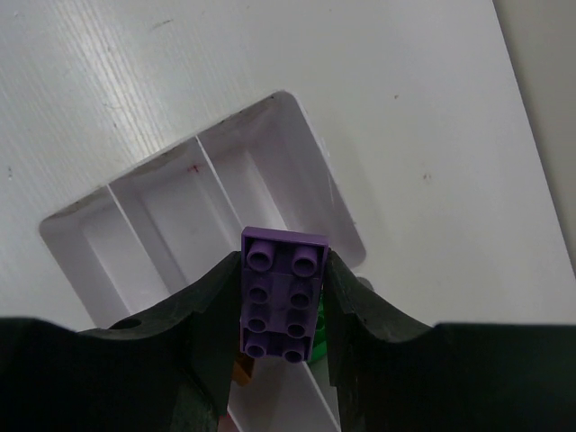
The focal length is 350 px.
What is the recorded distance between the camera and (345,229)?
18.3 centimetres

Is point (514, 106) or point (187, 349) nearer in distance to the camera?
point (187, 349)

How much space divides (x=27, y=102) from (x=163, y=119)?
3.52 inches

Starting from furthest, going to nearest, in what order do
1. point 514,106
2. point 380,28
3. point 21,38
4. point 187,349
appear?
point 514,106 > point 380,28 > point 21,38 > point 187,349

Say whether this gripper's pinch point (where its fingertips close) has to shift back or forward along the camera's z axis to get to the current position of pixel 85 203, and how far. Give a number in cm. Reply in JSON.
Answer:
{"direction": "forward", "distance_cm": 5.1}

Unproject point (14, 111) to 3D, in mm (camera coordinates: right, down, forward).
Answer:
(-194, -71, 241)

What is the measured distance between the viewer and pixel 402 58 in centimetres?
32.8

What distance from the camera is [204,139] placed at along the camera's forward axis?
189mm

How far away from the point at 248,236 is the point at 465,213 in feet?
0.98

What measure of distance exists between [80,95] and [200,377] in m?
0.25

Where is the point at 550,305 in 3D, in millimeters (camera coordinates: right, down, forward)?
(292, 106, 401)

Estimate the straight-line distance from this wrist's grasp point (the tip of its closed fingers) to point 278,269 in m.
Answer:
0.01

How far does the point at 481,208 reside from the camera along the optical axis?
36.4cm

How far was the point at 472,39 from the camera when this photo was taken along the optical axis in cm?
34.9

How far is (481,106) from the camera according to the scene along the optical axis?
1.173 ft

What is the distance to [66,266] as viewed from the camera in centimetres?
20.3

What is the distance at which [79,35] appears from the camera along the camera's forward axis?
0.25 m

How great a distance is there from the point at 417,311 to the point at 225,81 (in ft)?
0.91

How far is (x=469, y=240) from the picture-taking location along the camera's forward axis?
0.36m

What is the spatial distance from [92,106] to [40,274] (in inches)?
4.98

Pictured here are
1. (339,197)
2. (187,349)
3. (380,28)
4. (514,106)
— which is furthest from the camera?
(514,106)

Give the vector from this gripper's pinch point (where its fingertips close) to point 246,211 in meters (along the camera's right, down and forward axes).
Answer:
(-0.035, -0.020, 0.141)

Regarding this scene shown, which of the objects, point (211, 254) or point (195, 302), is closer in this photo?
point (195, 302)

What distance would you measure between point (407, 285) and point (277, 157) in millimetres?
197

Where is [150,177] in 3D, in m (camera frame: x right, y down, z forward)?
(-0.095, -0.023, 0.230)

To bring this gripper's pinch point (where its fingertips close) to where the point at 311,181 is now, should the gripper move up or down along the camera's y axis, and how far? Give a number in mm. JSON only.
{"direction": "up", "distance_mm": 37}

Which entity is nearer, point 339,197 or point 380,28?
point 339,197
